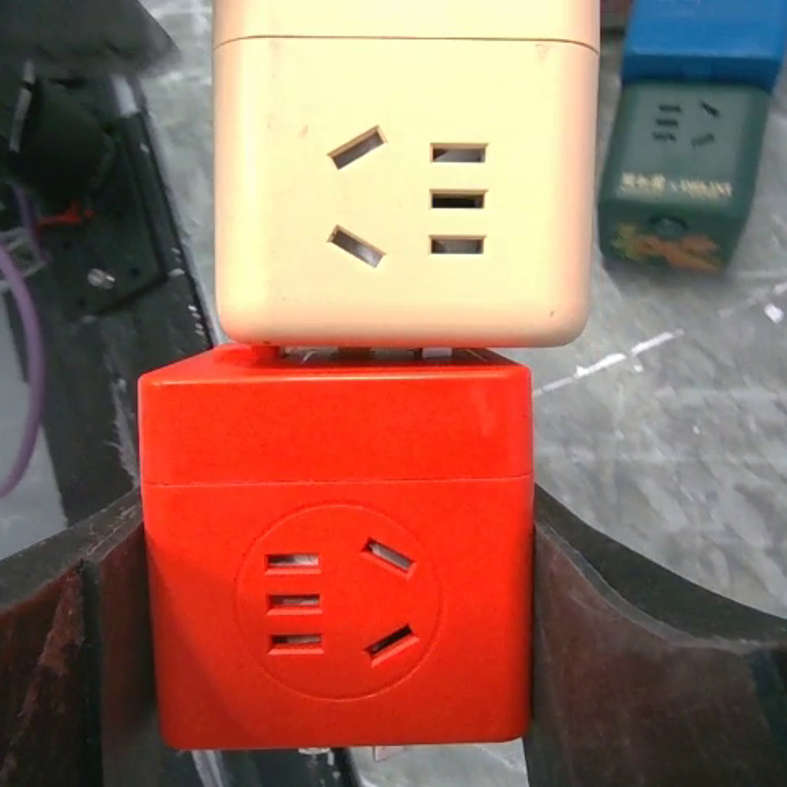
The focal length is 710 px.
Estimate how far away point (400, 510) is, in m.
0.103
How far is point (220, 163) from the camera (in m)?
0.101
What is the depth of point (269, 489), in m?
0.102
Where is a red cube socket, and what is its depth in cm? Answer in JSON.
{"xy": [336, 468], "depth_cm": 10.2}
